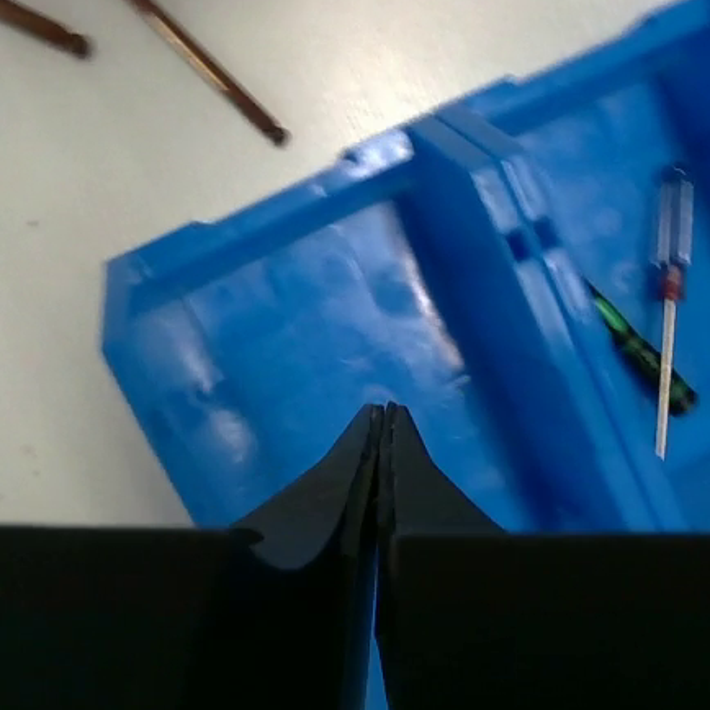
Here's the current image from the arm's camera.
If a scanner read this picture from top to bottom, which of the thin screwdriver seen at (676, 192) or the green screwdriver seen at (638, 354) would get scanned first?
The thin screwdriver

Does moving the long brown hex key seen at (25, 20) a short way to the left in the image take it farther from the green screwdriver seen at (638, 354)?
Yes

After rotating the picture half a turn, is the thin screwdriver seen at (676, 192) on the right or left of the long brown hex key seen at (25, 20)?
Left

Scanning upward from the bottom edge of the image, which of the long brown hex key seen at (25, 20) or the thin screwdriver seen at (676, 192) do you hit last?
The long brown hex key

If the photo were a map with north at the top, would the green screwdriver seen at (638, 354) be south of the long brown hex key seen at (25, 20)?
Yes

